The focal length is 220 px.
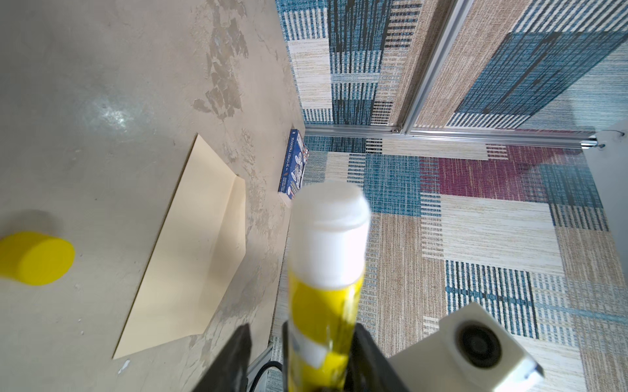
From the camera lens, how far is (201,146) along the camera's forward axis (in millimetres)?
278

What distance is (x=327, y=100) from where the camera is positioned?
2.514ft

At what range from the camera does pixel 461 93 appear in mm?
646

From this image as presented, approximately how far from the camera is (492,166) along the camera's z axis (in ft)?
2.440

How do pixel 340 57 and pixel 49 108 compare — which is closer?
pixel 49 108

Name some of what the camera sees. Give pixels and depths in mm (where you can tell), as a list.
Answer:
- glue stick [328, 245]
- tan envelope [197, 245]: 288 mm

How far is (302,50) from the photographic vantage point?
0.612 meters

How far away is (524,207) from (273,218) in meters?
0.778

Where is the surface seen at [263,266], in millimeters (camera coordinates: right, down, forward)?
(-93, 178, 540)

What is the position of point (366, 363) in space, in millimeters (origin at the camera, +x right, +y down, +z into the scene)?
(22, 54, 73)

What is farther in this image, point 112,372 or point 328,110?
point 328,110

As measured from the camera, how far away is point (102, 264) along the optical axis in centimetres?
17.7

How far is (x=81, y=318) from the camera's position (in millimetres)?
166

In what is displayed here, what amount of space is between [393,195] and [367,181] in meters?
0.099

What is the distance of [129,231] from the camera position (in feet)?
0.645

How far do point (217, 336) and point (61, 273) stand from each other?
0.951 feet

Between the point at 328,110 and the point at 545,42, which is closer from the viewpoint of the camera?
the point at 545,42

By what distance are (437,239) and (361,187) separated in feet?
0.940
